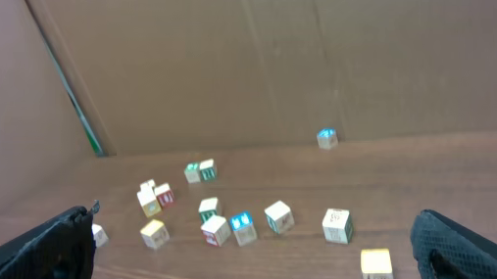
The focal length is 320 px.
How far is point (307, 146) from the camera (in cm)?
70.1
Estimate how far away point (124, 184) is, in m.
0.788
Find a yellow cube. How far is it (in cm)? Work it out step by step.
Location: (372, 255)
Edges: (362, 268), (391, 266)
Apparent size = √((391 - 362)² + (268 - 266)²) = 29 px
Physical size ≈ 3.0 cm
Distance from the camera = focal length × physical size / apparent size = 320 × 3.0 / 29 = 33.1 cm
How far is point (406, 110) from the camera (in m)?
0.603
